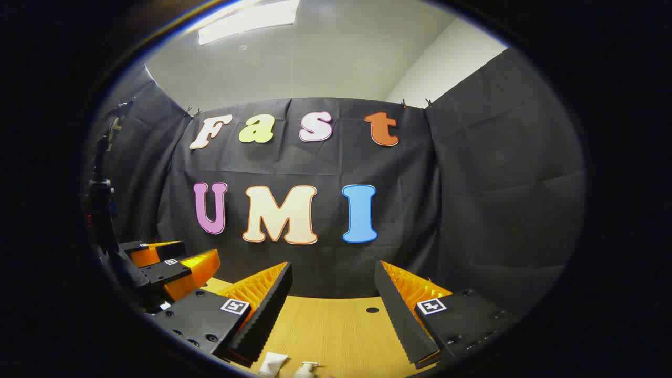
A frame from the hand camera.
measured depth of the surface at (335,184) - 0.79 m
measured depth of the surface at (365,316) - 0.49 m
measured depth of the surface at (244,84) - 1.55 m
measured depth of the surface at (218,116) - 0.85 m
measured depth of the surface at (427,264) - 0.70 m
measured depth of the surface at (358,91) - 1.92 m
